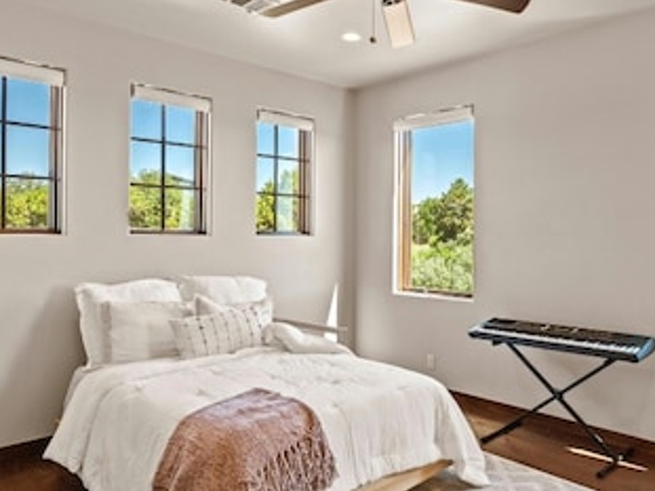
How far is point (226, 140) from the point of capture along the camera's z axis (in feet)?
15.3

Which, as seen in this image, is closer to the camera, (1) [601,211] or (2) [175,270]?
(1) [601,211]

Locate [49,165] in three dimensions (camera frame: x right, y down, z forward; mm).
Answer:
(-1730, -519, 4011)

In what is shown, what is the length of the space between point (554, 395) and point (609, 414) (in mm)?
369

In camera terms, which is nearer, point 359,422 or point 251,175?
point 359,422

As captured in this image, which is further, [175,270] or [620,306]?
[175,270]

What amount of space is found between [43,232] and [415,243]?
2779 mm

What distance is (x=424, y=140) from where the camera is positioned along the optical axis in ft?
16.4

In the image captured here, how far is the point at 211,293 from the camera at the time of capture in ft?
13.7

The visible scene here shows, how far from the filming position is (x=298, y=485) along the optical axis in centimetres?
237

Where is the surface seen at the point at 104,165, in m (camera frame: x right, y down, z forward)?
(-1.44, -0.54, 4.10)

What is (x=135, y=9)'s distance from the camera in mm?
3745

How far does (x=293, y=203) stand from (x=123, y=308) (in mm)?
1941

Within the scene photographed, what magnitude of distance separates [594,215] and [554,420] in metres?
1.44

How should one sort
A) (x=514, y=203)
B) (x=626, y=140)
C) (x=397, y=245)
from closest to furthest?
1. (x=626, y=140)
2. (x=514, y=203)
3. (x=397, y=245)

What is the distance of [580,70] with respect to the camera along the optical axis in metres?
3.68

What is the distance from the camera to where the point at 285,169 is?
515 centimetres

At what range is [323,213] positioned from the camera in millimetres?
5305

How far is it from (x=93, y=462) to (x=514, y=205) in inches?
119

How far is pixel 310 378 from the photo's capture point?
10.1 ft

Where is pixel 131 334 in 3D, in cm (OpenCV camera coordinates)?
(-111, 51, 362)

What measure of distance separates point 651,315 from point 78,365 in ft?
11.8

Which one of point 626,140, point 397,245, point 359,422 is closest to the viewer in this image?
point 359,422
